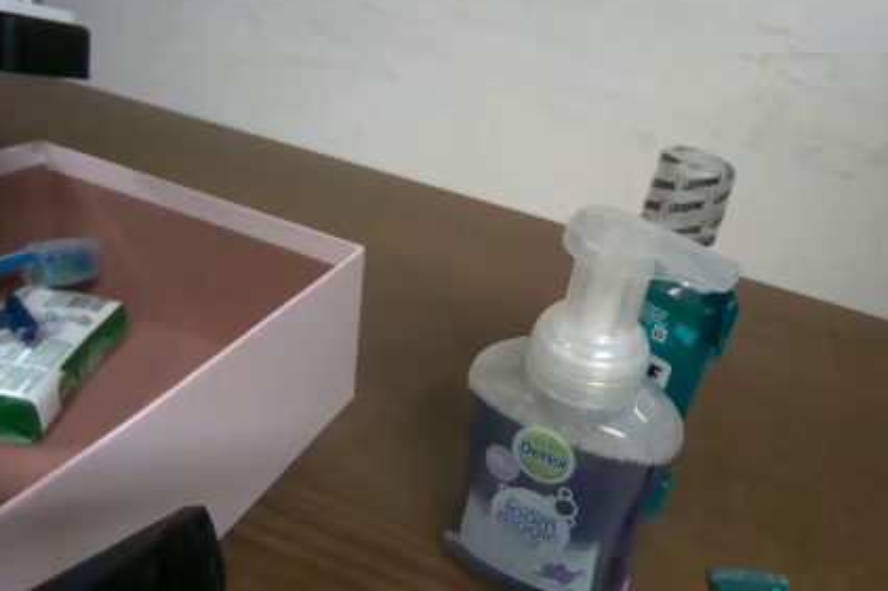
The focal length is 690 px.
**How far would my fingertips travel in a straight line to get to the white-topped bottle @ (575, 432)?
1: 137mm
2: 72mm**
1: 137mm

**How far would my fingertips travel in a straight line to get to the toothbrush @ (59, 263)?
1: 367mm
2: 199mm**
1: 367mm

**How far would my fingertips travel in a straight line to get to the toothpaste tube @ (748, 589)?
1: 242mm
2: 60mm
3: 121mm**
1: 242mm

